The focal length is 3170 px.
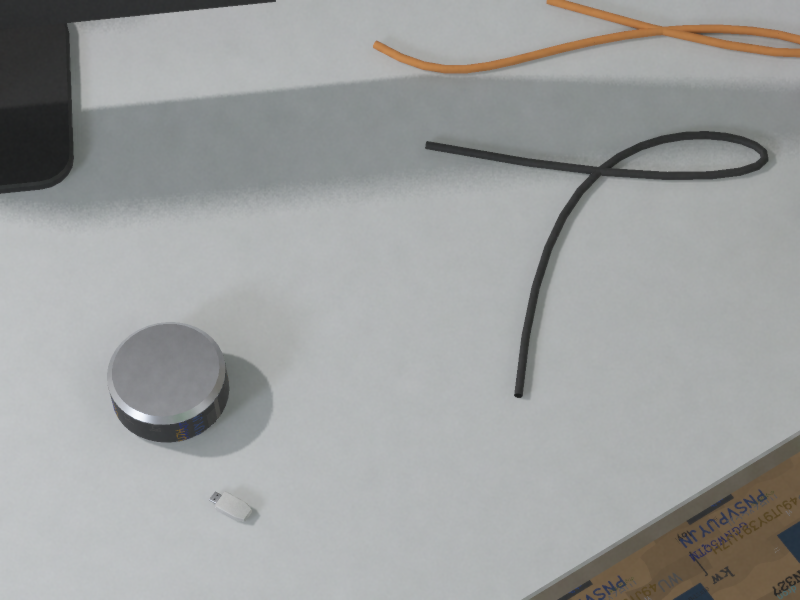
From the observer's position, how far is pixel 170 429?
2245 mm

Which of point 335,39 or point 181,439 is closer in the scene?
point 181,439

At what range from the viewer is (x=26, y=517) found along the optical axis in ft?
7.35

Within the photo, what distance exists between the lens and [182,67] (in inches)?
96.24

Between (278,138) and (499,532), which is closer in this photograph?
(499,532)

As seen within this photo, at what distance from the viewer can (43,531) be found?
223.3cm

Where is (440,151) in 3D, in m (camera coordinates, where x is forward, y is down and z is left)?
(2.386, -0.112, -0.030)

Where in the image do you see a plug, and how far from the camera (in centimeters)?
(231, 506), 222.7 centimeters

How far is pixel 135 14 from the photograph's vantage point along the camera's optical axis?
235.0cm

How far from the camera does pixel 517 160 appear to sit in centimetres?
237.3

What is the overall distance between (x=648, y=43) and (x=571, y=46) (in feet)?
0.20

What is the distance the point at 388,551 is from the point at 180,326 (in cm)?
22.6

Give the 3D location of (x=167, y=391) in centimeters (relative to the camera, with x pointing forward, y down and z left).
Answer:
(224.8, 6.5, 16.5)

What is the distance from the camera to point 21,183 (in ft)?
7.82

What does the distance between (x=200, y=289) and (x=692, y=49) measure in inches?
16.68

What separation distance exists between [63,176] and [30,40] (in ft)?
0.43

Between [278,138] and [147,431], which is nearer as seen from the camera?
[147,431]

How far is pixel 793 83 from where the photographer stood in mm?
2404
